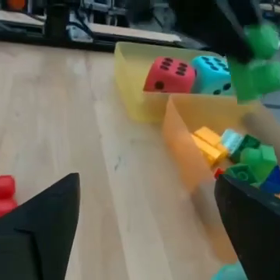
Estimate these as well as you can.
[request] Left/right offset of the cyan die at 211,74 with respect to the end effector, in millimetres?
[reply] right 145 millimetres
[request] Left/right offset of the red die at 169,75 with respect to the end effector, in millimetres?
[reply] right 61 millimetres
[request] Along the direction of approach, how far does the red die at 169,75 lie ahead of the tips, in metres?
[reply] about 0.340 metres
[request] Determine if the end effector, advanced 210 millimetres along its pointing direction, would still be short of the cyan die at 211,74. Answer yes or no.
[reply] yes
